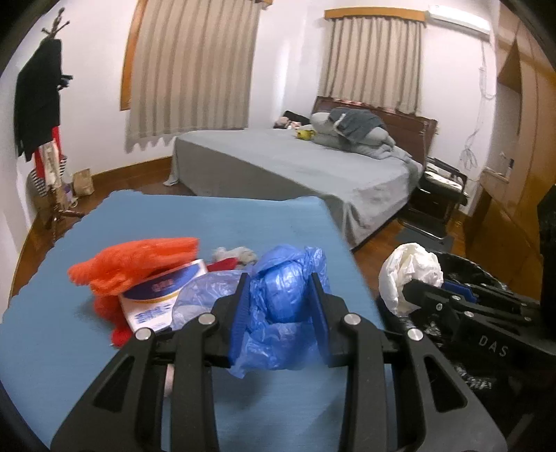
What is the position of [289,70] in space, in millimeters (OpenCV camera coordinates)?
(153, -2521, 2746)

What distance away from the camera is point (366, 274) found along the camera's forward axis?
106.9cm

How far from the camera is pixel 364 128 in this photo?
1524mm

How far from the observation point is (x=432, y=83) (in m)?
1.603

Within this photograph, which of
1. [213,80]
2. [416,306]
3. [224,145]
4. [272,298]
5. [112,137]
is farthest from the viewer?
[213,80]

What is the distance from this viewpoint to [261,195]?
1.053 m

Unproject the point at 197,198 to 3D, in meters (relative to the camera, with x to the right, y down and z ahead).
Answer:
(-0.191, -0.070, 0.467)

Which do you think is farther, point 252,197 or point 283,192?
point 252,197

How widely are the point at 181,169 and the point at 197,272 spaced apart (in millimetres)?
1878

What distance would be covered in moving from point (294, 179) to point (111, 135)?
81.95 inches

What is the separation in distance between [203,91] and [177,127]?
0.520 metres

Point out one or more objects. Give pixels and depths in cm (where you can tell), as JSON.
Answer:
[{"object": "grey bed", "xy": [295, 167], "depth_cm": 97.5}, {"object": "orange mesh wrap", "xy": [139, 261]}, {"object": "crumpled blue plastic bag", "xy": [285, 299], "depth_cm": 9.8}, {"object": "coat rack", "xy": [42, 115]}, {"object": "blue table", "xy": [209, 223], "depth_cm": 38.7}, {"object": "white wad", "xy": [410, 275], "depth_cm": 13.0}]

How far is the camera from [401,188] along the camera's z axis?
1.485 meters

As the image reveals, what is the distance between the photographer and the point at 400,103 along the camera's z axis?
1.985m

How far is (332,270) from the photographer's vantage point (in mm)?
314

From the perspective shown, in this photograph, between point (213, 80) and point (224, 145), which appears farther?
point (213, 80)

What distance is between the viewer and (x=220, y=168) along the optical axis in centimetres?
128.4

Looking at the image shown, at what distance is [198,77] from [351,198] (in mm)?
2274
